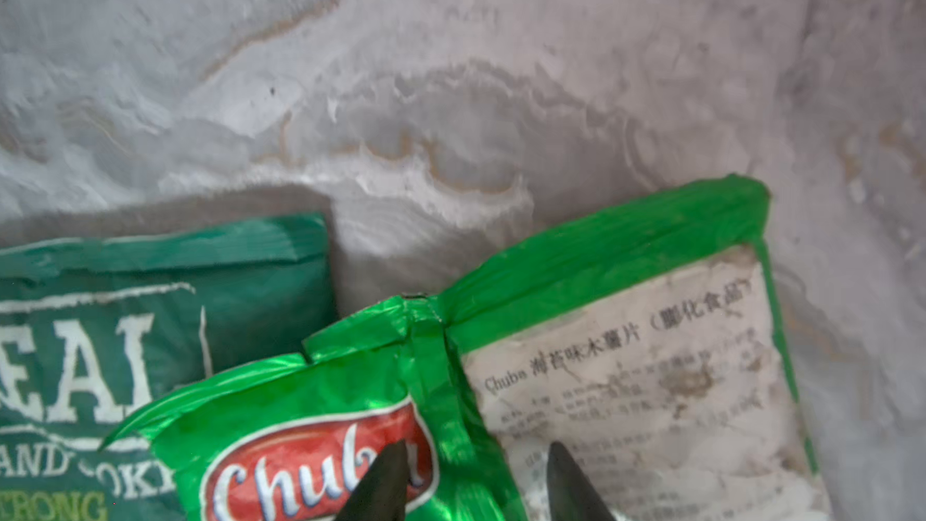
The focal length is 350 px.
The camera is separated from the dark green bag located at (123, 316) by 112 mm.
I need to move sideways to line up with the dark green bag located at (123, 316), and the move is 115 mm left.
In the eye-in-hand camera, the up/down gap between the gripper's aim and the dark green bag located at (123, 316) is 23 mm up.
